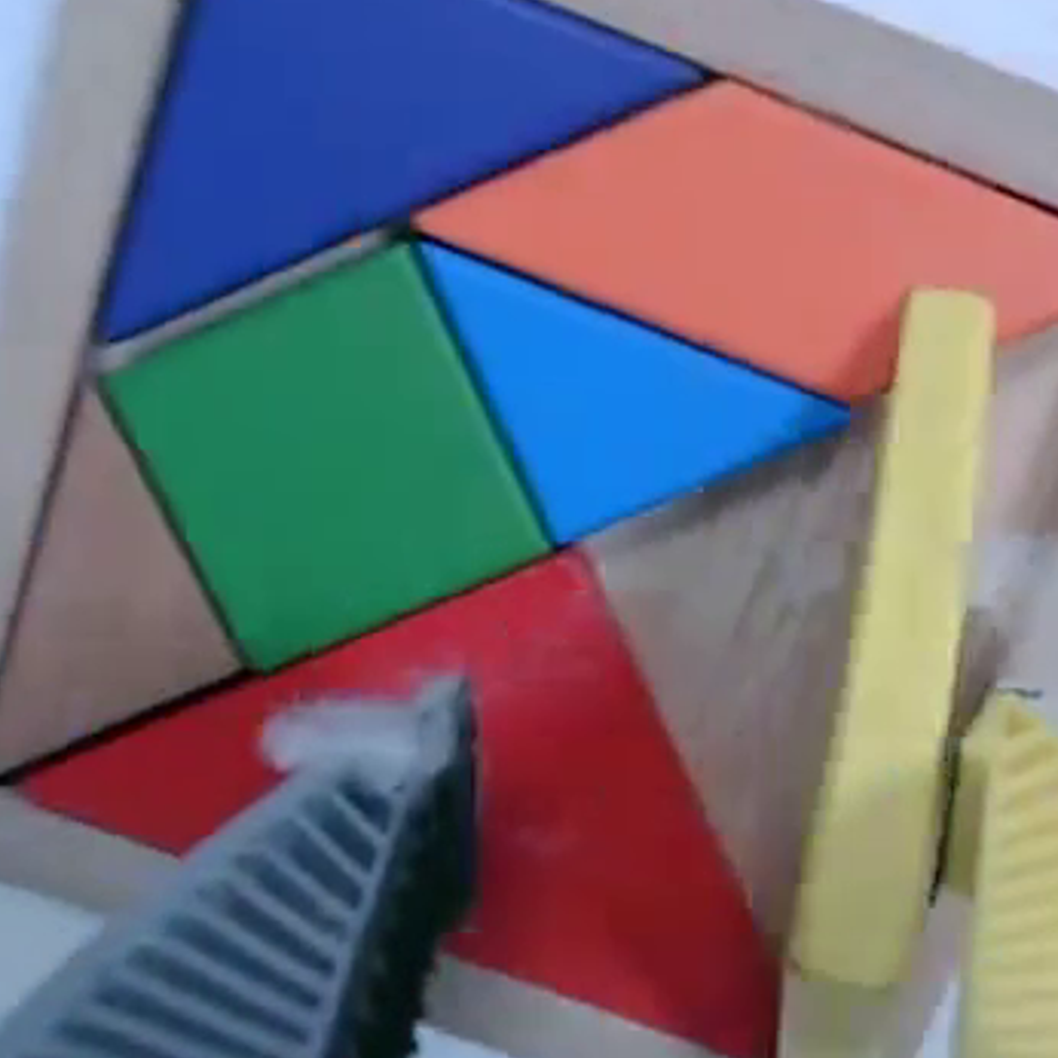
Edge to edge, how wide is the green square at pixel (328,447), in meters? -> 0.037 meters
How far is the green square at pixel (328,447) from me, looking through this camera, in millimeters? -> 149 millimeters
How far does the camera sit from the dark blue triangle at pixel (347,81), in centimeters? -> 14.1 centimeters
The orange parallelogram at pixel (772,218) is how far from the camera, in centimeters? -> 14.2 centimeters
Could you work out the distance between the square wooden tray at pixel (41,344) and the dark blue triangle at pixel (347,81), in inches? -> 1.7 inches
